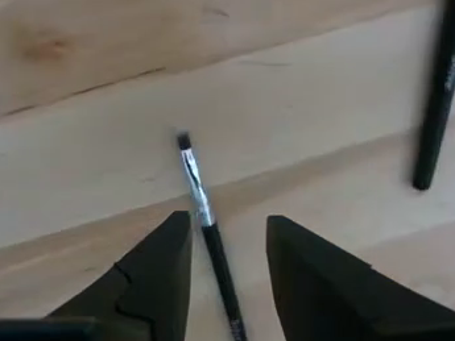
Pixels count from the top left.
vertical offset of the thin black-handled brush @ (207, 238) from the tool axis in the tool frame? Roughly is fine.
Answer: down by 3 centimeters
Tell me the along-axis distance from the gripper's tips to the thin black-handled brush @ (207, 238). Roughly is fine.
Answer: 5 centimeters
